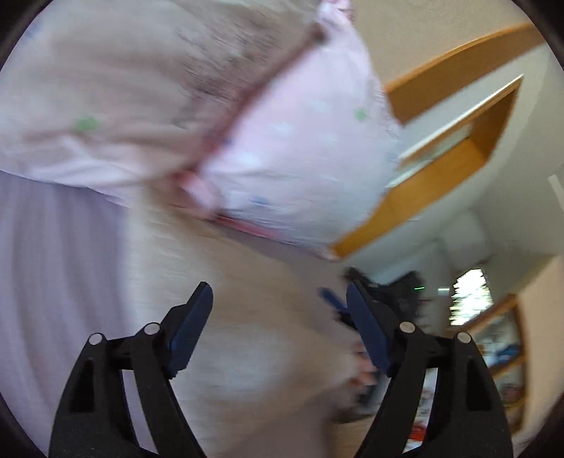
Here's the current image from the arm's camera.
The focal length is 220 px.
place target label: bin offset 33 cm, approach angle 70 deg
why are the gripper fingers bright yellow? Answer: They aren't, they're black.
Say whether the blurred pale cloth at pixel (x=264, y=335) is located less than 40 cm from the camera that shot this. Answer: yes
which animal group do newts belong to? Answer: Newts are amphibians, like frogs and salamanders.
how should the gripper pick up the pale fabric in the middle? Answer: Pinch a raised fold gently and lift slowly so it doesn't snag or slip.
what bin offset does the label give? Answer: The label gives a bin offset of 33 cm.
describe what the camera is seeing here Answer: A blurry, tilted view of a bedroom with pale patterned bedding on a bed, wooden shelving in the background, and two dark gripper fingers in the foreground.
